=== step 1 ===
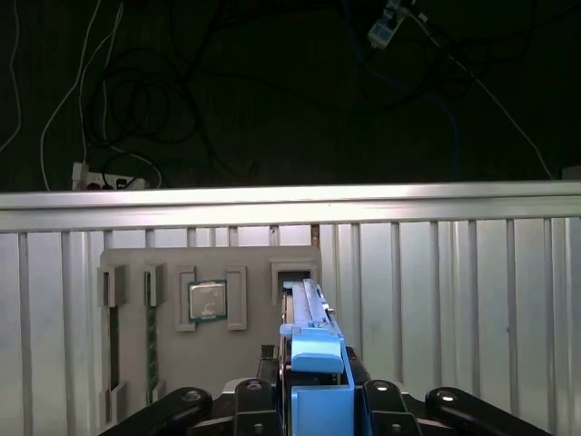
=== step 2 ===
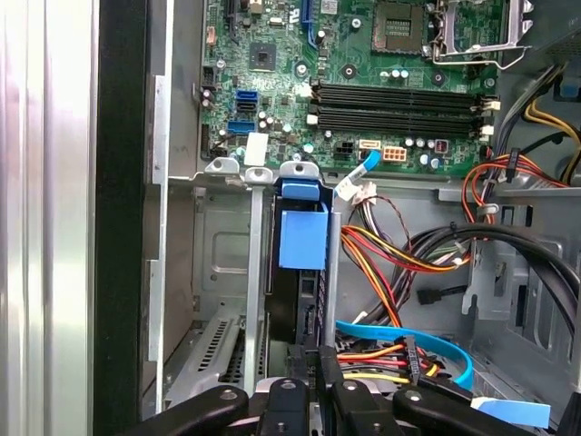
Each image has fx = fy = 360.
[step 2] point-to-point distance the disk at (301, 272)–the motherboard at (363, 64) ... 0.206 metres
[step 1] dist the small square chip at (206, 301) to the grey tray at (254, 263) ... 0.055 metres
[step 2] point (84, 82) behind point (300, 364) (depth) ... 0.168 metres
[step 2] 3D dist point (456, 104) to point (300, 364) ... 0.251 metres
